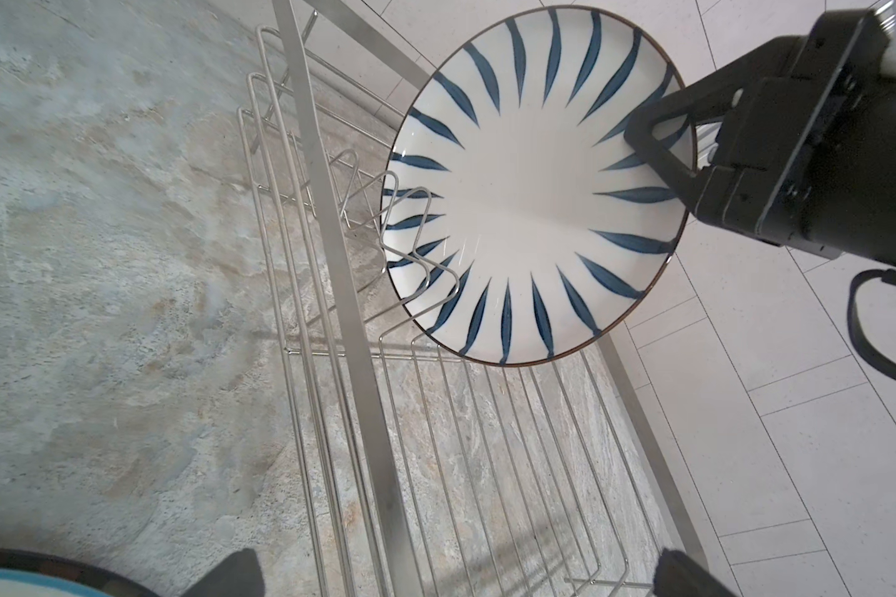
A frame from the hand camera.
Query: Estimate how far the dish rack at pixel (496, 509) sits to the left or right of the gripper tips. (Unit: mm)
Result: Just about 36 millimetres right.
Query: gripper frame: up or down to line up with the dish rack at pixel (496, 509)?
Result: It's down in the gripper's frame.
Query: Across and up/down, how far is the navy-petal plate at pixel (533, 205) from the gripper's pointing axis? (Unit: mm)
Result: Shift 52 millimetres right and 37 millimetres up.
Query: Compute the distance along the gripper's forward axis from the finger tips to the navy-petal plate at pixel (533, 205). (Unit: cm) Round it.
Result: I'd say 21 centimetres.
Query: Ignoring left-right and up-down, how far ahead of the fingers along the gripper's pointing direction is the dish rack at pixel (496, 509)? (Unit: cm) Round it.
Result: Around 19 centimetres to go.
